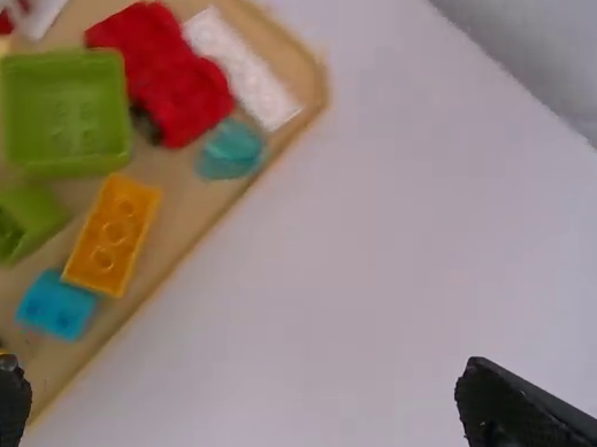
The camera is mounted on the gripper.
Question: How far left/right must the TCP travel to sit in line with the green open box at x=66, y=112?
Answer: 9.8 cm to the left

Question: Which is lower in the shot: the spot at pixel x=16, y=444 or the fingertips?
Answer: The spot at pixel x=16, y=444

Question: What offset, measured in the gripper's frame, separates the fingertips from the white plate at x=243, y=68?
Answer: 0.2 cm to the right / 3.1 cm up / 24.6 cm forward

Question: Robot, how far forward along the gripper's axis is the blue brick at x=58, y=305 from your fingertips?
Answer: 11.6 cm

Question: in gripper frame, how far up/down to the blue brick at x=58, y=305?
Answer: 6.7 cm down

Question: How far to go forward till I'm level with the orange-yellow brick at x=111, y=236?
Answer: 14.8 cm

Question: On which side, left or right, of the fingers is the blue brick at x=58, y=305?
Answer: Left

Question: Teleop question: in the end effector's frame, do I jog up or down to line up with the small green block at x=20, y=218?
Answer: Down

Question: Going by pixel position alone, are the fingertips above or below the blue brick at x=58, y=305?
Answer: Below

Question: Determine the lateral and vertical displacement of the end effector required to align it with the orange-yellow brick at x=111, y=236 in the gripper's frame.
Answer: 7.1 cm to the left / 4.5 cm down

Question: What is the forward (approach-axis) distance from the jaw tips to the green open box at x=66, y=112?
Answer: 18.3 cm

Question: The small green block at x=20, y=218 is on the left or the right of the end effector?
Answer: Left

